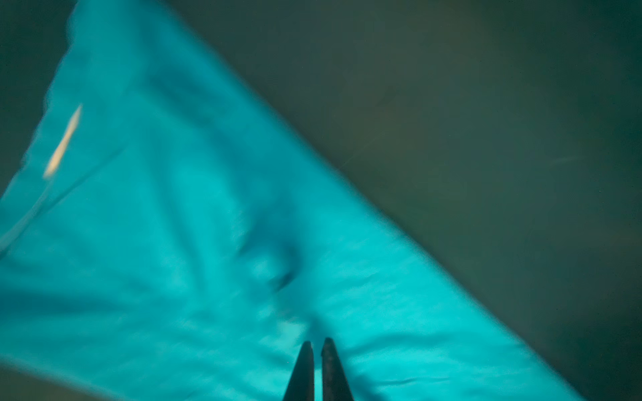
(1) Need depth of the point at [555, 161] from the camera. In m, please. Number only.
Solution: 0.180
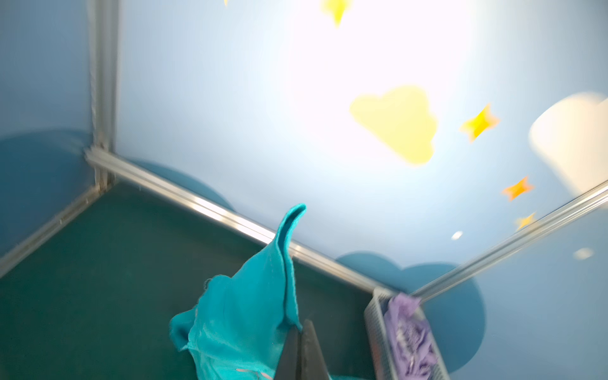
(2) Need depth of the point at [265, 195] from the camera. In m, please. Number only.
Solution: 0.637
